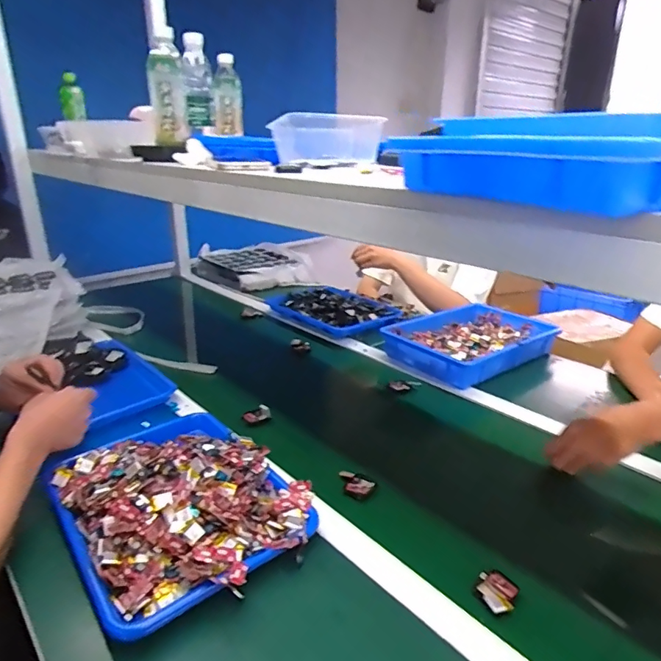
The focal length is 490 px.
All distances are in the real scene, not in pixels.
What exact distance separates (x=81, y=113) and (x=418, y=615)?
1538mm

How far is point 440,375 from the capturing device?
933 millimetres

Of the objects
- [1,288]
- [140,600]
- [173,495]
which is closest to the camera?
[140,600]

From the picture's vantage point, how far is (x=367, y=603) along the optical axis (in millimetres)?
519

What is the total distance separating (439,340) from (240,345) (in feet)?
1.788

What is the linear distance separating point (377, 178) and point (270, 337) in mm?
769

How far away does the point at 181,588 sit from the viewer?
1.669 feet

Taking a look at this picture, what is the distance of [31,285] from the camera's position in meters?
1.082

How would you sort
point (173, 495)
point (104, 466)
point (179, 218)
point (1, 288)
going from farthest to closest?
1. point (179, 218)
2. point (1, 288)
3. point (104, 466)
4. point (173, 495)

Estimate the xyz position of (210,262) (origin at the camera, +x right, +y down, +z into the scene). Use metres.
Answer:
(-0.397, -0.224, 1.618)

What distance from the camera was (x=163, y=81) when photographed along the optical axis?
834mm

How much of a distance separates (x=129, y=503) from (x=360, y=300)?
2.779ft

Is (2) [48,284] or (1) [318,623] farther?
(2) [48,284]

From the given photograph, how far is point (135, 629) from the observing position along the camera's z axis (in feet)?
1.501

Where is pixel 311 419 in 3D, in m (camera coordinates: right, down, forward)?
(-0.055, 0.255, 1.398)

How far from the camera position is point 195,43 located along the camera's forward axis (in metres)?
0.888

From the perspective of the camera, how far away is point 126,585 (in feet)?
1.649

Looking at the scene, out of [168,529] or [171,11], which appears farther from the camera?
[171,11]

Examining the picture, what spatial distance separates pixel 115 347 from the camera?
3.406ft

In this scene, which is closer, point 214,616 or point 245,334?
point 214,616

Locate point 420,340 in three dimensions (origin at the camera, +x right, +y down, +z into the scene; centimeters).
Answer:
(19.9, 2.3, 108.2)

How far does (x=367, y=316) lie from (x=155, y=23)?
101.2cm

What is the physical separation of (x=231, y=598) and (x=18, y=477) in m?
0.300
